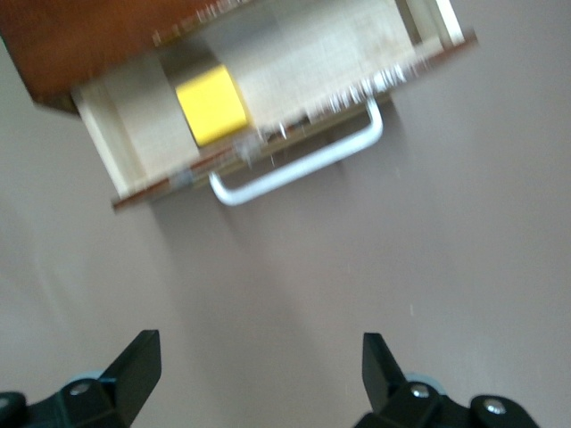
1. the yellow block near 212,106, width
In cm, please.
5 cm or so.
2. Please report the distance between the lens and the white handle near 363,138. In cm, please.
It's 31 cm away.
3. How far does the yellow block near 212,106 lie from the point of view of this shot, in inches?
It's 12 in away.
